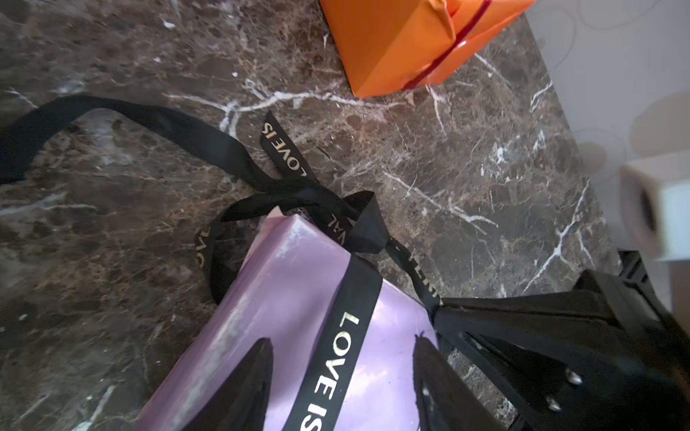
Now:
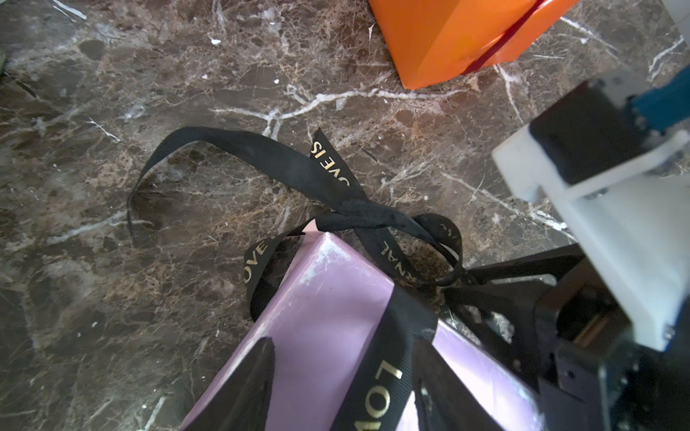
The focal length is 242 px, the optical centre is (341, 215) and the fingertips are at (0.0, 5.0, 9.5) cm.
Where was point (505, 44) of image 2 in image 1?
[434, 69]
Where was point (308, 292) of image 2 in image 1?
[284, 264]
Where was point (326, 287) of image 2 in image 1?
[299, 259]
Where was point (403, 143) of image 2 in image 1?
[352, 144]
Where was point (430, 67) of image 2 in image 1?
[376, 79]
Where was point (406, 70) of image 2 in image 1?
[357, 80]
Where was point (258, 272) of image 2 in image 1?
[209, 256]
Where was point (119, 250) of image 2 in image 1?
[54, 236]
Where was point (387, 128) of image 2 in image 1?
[339, 129]
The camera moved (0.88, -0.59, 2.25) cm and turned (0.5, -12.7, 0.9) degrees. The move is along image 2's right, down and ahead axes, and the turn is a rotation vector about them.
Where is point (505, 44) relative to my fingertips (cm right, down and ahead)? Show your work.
Match in image 1: (434, 69)
Lens distortion: small, but non-square pixels can throw off triangulation
Estimated depth ≈ 18.9 cm
Right of the camera ≈ 12.8 cm
Down from the camera ≈ -12.6 cm
Offset = (right, down, depth) − fingertips = (12.8, -12.6, 18.9) − (0.0, 5.0, 9.5) = (12.8, -17.6, 9.4) cm
Is that point where the fingertips would close? no
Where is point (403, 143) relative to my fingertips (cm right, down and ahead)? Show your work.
Match in image 1: (352, 144)
Lens distortion: small
Without the rotation = (352, 144) rotated by (-0.5, 12.7, -0.9) degrees = (406, 143)
Parallax in x = 406 − 403 = 3 px, too small to triangulate
Estimated depth ≈ 21.2 cm
Right of the camera ≈ 5.4 cm
Down from the camera ≈ -5.9 cm
Offset = (right, down, depth) − fingertips = (5.4, -5.9, 21.2) − (0.0, 5.0, 9.5) = (5.4, -10.9, 11.7) cm
Is that point where the fingertips would close? no
